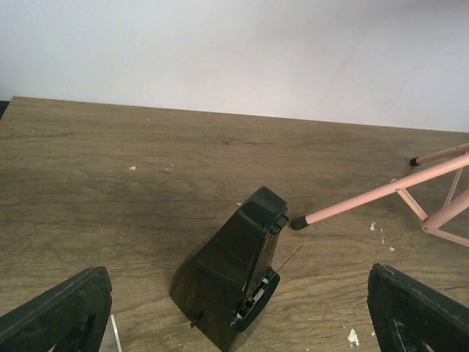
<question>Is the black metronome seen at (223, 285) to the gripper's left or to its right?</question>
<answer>Left</answer>
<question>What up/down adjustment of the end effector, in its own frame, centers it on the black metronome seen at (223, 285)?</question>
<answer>12.5cm down</answer>
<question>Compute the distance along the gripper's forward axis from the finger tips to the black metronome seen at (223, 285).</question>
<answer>12.2cm</answer>
